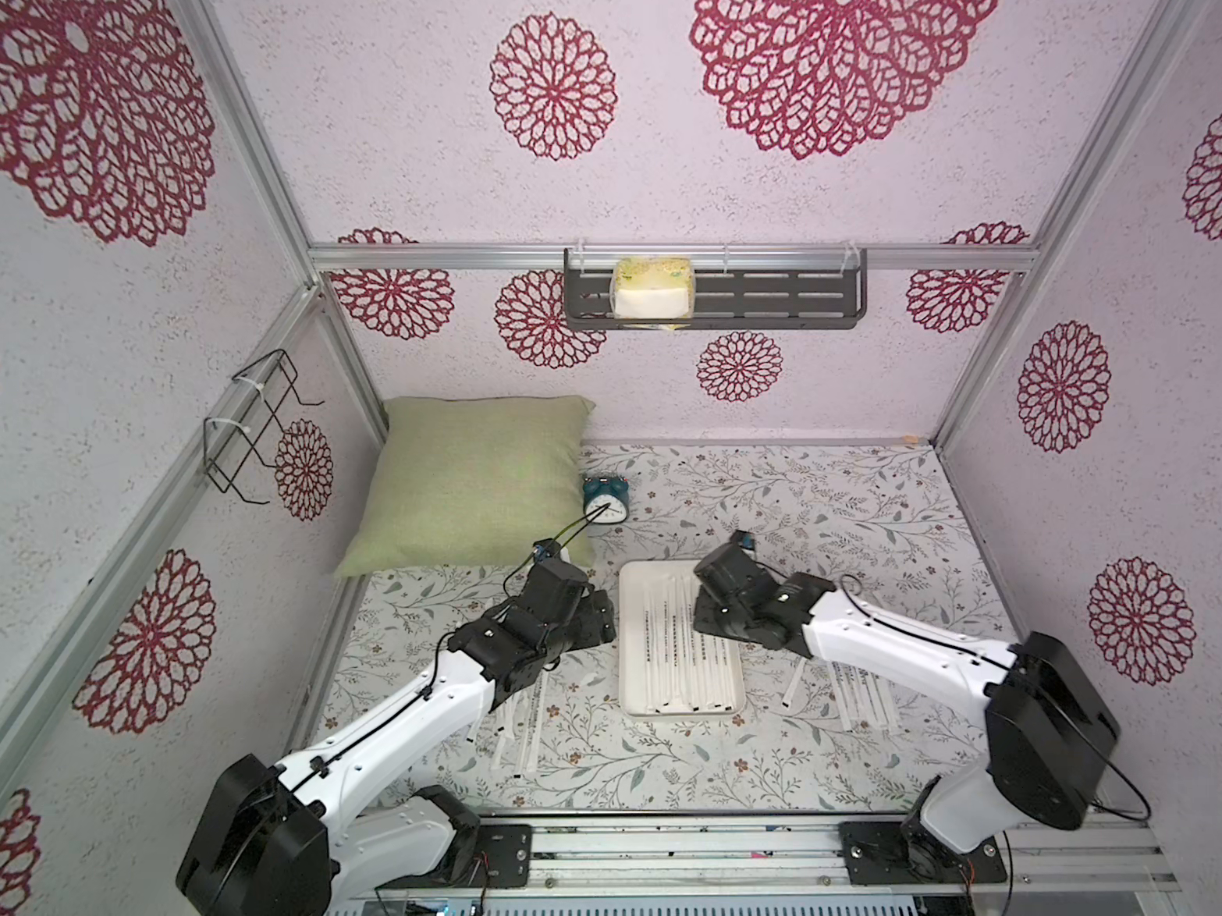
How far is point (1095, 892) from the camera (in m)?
0.74
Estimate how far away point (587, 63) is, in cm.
76.4
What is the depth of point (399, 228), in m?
0.93
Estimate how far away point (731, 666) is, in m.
0.92
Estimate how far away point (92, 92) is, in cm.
59.2
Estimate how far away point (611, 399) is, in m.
1.21
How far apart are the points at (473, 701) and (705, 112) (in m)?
0.81
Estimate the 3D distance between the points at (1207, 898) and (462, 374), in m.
1.35
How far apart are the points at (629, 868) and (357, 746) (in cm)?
45.7
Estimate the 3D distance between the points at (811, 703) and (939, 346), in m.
0.72
